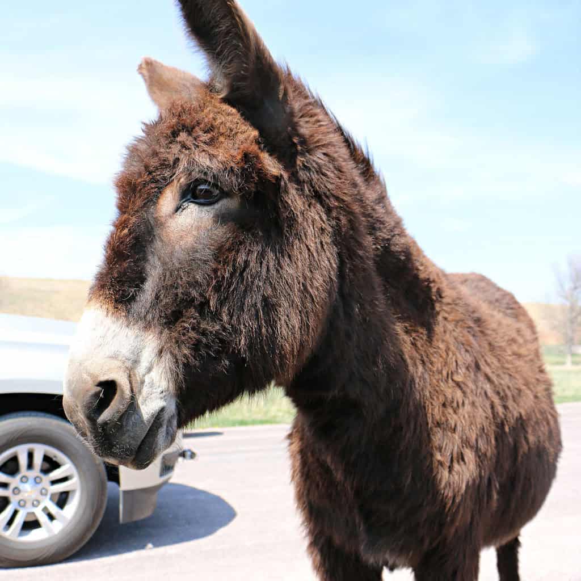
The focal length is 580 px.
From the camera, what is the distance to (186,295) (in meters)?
1.62

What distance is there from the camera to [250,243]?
1.71 m

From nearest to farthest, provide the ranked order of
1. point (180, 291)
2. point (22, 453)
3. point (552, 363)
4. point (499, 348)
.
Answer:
point (180, 291) < point (499, 348) < point (22, 453) < point (552, 363)

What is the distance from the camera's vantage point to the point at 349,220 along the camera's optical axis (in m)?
1.91

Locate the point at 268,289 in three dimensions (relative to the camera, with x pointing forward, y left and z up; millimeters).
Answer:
(1716, 67, 4)

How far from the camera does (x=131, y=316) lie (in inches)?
62.0

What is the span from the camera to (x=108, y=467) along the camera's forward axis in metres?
4.54

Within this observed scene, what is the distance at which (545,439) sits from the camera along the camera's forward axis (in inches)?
110

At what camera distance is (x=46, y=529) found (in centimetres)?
406

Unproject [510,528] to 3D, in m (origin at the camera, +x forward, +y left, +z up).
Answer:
(2.58, -0.98, -1.06)

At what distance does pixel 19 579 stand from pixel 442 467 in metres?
3.17

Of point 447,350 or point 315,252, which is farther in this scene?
point 447,350

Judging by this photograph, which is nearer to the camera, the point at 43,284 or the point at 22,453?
the point at 22,453

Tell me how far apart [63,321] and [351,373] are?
3937mm

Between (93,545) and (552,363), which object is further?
(552,363)

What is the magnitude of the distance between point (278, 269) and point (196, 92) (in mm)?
646

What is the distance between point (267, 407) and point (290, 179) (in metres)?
13.2

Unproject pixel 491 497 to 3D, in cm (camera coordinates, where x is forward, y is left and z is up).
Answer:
(222, -77, -80)

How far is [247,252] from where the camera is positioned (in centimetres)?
170

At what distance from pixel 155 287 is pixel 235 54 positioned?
750 mm

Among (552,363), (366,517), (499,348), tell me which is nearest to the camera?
(366,517)

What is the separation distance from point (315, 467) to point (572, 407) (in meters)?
15.2

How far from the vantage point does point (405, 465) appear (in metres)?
2.00
